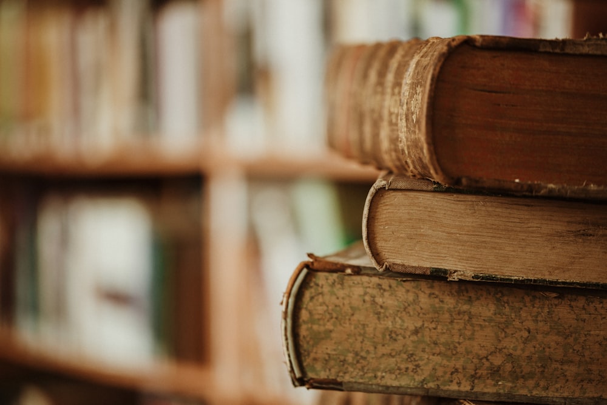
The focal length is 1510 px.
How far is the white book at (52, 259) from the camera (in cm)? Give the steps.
Endpoints: (52, 194), (52, 340)
Physical size ≈ 14.8 cm
Apparent size = 340 - 194 = 146 px
Depth = focal length · physical size / apparent size = 1510 · 14.8 / 146 = 153.1 cm
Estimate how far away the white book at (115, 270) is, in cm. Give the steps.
Endpoints: (107, 198), (111, 360)
Physical size ≈ 15.1 cm
Apparent size = √((111 - 107)² + (360 - 198)²) = 162 px
Depth = focal length · physical size / apparent size = 1510 · 15.1 / 162 = 140.7 cm
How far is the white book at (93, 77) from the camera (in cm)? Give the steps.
Endpoints: (91, 7), (94, 146)
Physical size ≈ 12.7 cm
Apparent size = √((94 - 91)² + (146 - 7)²) = 139 px
Depth = focal length · physical size / apparent size = 1510 · 12.7 / 139 = 138.0 cm
